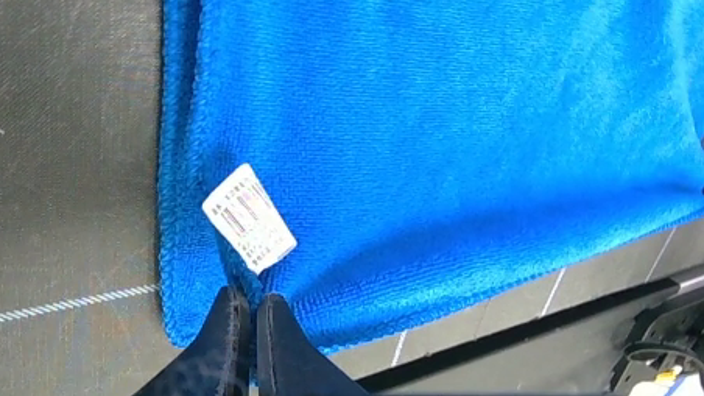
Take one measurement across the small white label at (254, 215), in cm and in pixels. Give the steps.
Physical size ≈ 1.5 cm
Edge pixels: (224, 236), (272, 204)
Apparent size = √((272 − 224)² + (236 − 204)²) = 58 px
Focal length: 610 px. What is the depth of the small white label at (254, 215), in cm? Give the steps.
Distance = focal length × physical size / apparent size = 610 × 1.5 / 58 = 15.8 cm
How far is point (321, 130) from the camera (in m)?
0.18
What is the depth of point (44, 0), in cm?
13.2
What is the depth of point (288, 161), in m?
0.18
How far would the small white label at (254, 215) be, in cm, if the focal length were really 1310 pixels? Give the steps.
Distance = focal length × physical size / apparent size = 1310 × 1.5 / 58 = 33.9 cm
